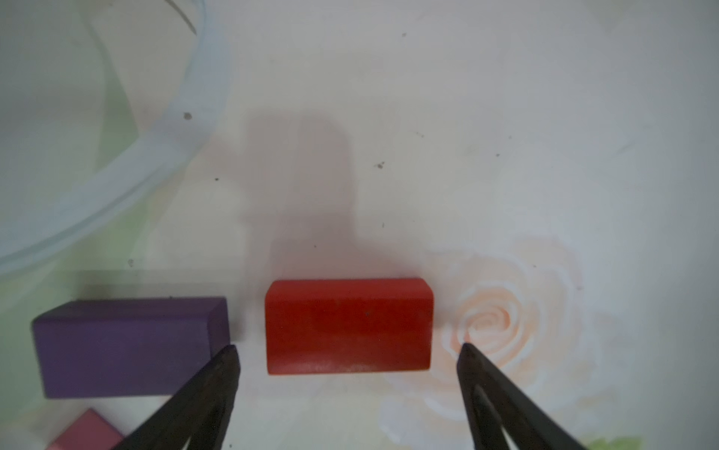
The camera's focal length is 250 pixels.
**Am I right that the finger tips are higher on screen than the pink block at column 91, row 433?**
yes

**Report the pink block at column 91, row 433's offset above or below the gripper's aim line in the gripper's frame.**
down 0.038 metres

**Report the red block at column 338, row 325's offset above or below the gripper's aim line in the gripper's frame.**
up 0.014 metres

